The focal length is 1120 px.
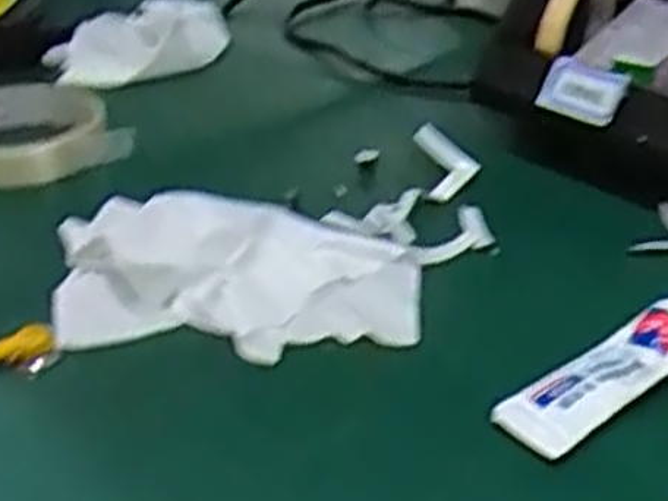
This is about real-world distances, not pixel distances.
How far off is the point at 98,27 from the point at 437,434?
0.441 m

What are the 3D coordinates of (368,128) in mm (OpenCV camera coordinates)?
(21, -74, 679)

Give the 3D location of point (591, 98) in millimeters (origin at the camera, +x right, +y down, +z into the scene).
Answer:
(142, -84, 609)

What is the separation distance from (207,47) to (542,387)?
1.340 ft

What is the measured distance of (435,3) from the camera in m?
0.887

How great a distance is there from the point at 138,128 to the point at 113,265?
148 mm

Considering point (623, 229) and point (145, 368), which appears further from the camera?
point (623, 229)

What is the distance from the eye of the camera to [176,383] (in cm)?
50.3

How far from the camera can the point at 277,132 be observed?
661 millimetres

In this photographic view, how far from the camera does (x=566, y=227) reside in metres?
0.603

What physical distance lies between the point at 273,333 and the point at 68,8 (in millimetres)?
397

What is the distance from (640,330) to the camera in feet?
1.649

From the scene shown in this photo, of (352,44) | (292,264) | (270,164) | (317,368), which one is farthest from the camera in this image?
(352,44)

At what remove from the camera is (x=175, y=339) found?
522 mm

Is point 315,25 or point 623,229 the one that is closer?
point 623,229

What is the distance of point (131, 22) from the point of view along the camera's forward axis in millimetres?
792

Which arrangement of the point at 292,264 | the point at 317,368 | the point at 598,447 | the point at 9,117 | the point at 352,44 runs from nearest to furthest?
the point at 598,447 < the point at 317,368 < the point at 292,264 < the point at 9,117 < the point at 352,44

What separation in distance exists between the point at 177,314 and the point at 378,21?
0.412 metres

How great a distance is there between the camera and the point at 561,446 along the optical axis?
0.449 metres

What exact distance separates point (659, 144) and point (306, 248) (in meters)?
0.202

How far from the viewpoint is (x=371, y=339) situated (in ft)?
1.691

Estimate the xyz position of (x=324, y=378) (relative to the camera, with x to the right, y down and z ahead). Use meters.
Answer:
(-0.004, 0.057, 0.500)

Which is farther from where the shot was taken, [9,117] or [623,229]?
[9,117]
